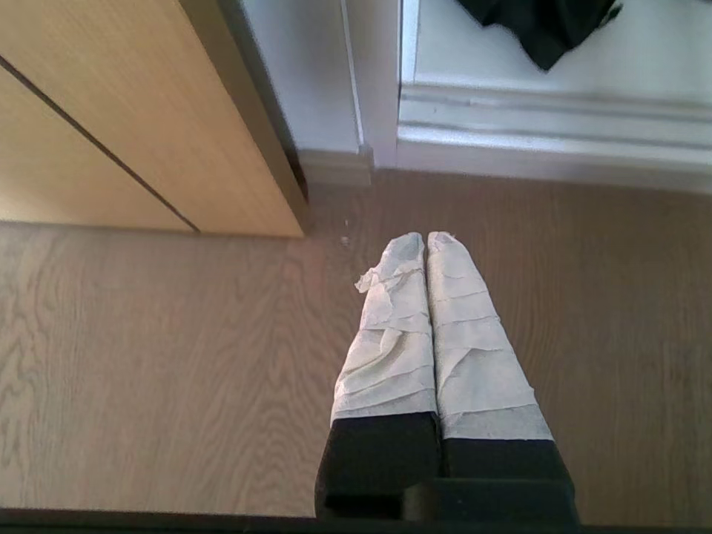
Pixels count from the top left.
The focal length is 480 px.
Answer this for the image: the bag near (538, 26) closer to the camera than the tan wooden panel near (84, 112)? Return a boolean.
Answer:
false
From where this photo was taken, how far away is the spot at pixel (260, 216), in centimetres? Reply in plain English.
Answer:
From the lens, the spot at pixel (260, 216) is about 59.6 cm away.
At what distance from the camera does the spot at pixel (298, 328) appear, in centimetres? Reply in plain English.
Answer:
Relative to the camera, the spot at pixel (298, 328) sits at a depth of 65.3 cm.
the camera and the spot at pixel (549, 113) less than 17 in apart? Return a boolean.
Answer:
false
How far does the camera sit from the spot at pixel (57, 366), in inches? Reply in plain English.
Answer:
From where the picture was taken, the spot at pixel (57, 366) is about 25.9 in away.
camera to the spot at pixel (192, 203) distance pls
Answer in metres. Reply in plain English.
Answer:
The spot at pixel (192, 203) sits 0.577 m from the camera.
